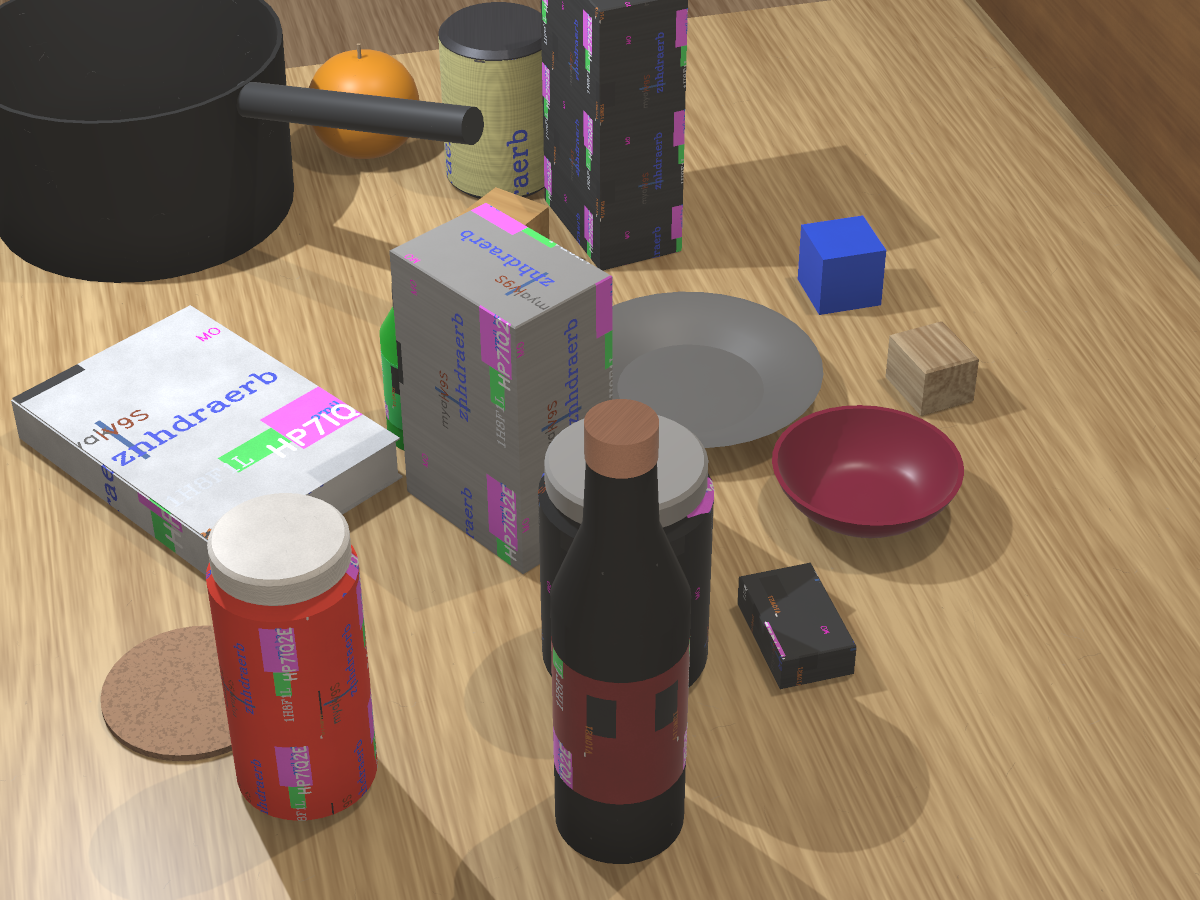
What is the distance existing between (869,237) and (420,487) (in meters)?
0.331

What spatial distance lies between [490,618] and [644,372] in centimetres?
22.2

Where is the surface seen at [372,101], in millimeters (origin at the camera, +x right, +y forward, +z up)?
(-132, 1266, 202)

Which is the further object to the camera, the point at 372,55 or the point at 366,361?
the point at 372,55

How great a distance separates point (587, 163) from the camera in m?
1.335

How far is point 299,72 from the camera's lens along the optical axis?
5.132 feet

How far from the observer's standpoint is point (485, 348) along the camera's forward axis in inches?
42.14

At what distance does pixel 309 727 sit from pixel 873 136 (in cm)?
70.1

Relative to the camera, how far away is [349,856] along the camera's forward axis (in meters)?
0.993

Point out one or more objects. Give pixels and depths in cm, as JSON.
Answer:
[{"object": "box", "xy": [796, 625], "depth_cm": 108.2}, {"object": "plate", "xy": [714, 364], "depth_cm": 128.0}]

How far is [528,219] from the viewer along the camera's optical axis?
4.384 ft

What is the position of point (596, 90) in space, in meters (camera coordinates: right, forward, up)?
(-0.002, 1.288, 0.213)

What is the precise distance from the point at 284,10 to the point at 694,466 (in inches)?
84.54

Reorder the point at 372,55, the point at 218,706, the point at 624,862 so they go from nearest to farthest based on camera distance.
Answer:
1. the point at 624,862
2. the point at 218,706
3. the point at 372,55

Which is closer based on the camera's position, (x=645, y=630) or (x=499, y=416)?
(x=645, y=630)

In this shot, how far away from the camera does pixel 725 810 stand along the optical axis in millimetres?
1014

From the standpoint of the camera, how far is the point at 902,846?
997 mm

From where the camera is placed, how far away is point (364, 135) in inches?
56.36
